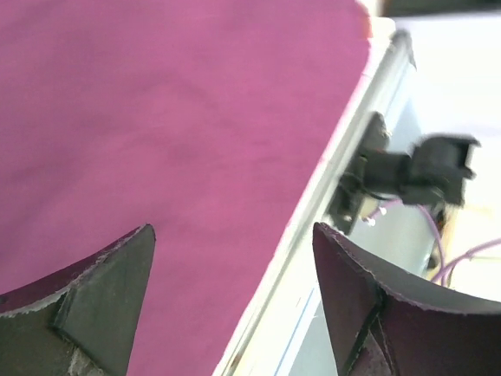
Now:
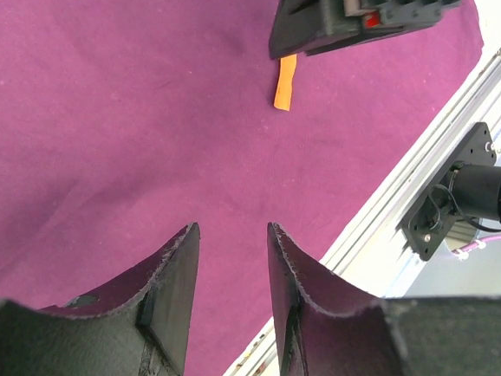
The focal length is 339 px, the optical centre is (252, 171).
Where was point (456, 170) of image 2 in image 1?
[364, 158]
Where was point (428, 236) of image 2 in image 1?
[348, 216]
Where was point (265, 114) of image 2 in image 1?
[216, 149]
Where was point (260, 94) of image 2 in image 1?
[210, 132]
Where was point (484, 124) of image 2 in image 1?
[378, 113]
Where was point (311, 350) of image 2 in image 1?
on the gripper
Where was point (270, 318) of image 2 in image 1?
[240, 321]
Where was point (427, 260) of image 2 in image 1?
[348, 234]
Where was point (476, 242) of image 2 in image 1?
[379, 209]
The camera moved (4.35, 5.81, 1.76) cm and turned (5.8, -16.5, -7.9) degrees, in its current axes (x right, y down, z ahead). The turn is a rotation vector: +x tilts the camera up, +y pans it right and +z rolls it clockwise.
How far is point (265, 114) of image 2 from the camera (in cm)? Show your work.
Match in image 1: (216, 149)
Lens distortion: small
Without the rotation = (216, 149) rotated by (-5.8, 16.5, 7.9) degrees = (315, 185)
Parallax in y = 185 - 114 = 71 px
Pixels from centre = 185 - 171 = 14 px
Depth = (focal length × move down - pixels from centre × move ahead) / parallax = (339 × 5.81 - 14 × 1.76) / 71 = (1969.59 - 24.64) / 71 = 1944.95 / 71 = 27.4 cm
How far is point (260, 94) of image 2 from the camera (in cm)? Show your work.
Match in image 1: (210, 132)
Lens distortion: small
Without the rotation = (210, 132) rotated by (-5.8, 16.5, 7.9) degrees = (311, 168)
Parallax in y = 168 - 94 = 74 px
Pixels from centre = 168 - 171 = -3 px
Depth = (focal length × move down - pixels from centre × move ahead) / parallax = (339 × 5.81 - (-3) × 1.76) / 74 = (1969.59 - (-5.28)) / 74 = 1974.87 / 74 = 26.7 cm
